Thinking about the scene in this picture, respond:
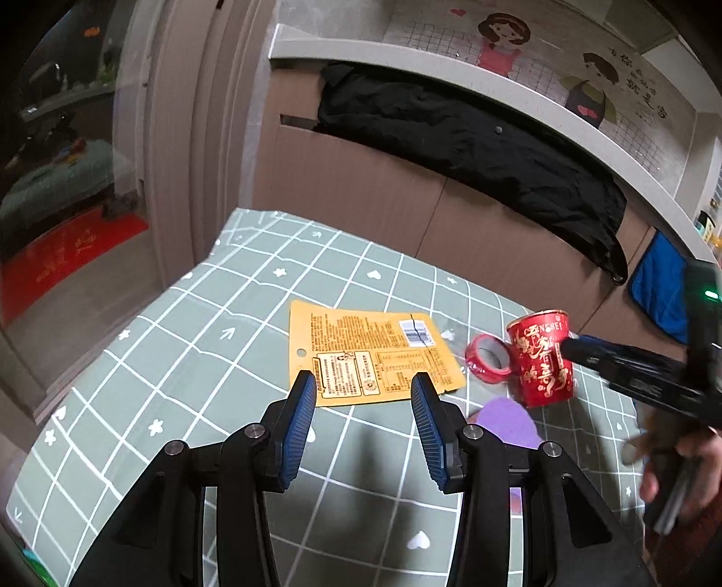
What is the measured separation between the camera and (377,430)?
17.9 cm

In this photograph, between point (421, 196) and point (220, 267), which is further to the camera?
point (421, 196)

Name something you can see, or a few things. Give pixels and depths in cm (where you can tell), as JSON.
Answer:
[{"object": "black garment", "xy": [474, 149], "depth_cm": 41.4}, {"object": "green checked tablecloth", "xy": [190, 343], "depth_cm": 18.8}, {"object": "blue towel", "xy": [659, 289]}]

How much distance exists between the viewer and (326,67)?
1.399ft

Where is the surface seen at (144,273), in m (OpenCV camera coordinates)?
(-0.641, -0.092, 0.631)

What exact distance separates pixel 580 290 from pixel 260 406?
613mm

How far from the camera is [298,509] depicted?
4.95 inches

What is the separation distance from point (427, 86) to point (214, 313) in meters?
0.517

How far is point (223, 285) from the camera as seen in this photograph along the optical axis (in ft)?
0.808

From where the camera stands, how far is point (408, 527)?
12.9cm

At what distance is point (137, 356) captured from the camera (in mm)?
163

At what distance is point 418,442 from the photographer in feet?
0.581

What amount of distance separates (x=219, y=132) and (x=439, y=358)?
2.132ft

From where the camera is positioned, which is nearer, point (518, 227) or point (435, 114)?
point (435, 114)

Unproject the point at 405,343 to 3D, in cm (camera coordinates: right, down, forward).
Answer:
(3.8, 3.4, 24.3)

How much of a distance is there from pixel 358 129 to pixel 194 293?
461 mm

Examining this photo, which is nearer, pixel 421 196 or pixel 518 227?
pixel 518 227

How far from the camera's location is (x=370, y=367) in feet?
0.706
